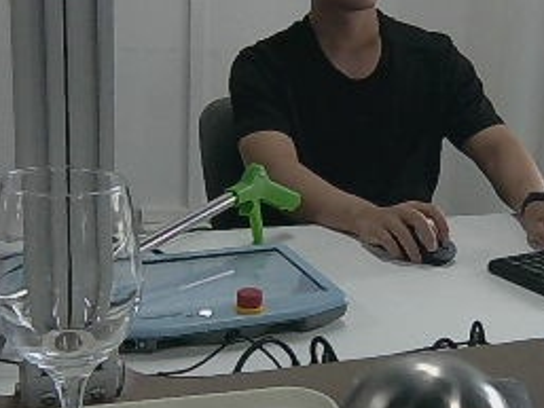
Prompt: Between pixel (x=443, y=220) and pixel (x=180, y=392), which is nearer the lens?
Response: pixel (x=180, y=392)

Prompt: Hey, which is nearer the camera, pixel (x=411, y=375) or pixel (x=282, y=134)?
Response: pixel (x=411, y=375)

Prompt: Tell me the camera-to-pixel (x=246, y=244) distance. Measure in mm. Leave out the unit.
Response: 1368

